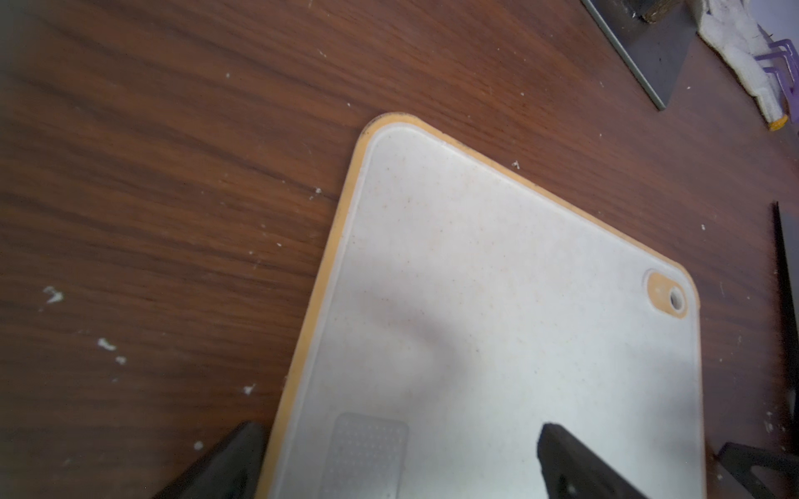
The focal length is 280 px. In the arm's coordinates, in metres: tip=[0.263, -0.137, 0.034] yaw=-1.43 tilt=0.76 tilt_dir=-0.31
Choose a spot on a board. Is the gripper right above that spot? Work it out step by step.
Board: at (495, 317)
Going straight down, the gripper lands at: (383, 410)
Offset right in the picture ≈ 0.056 m
Offset up in the picture ≈ 0.034 m
Picture right, in the arm's axes = (cos(yaw), sin(yaw)) = (cos(-1.43), sin(-1.43)) = (0.140, -0.990)
Picture up, in the arm's axes = (-sin(yaw), cos(yaw)) = (0.990, 0.140)
Move = offset right · picture right + offset up · picture up = 0.056 · (0.140, -0.990) + 0.034 · (0.990, 0.140) = (0.042, -0.051) m
Target = tip + move = (0.263, -0.137) + (0.042, -0.051) = (0.305, -0.188) m
Length of the move = √(0.042² + (-0.051)²) = 0.066 m
Lined up (within 0.02 m)? 0.066 ≥ 0.02, so no
